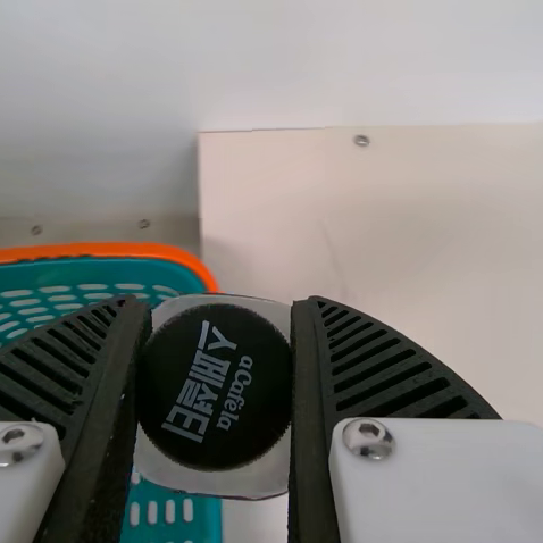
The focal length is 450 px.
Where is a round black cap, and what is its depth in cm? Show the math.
Pixel: (215, 366)
Endpoints: (214, 305), (214, 469)
Size in pixels = 469 - 305 = 164 px
Real size ≈ 3.7 cm
Depth = focal length * real size / size in pixels = 450 * 3.7 / 164 = 10.2 cm
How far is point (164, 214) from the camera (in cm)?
58.0
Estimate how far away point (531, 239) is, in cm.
42.2
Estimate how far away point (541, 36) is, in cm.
38.2
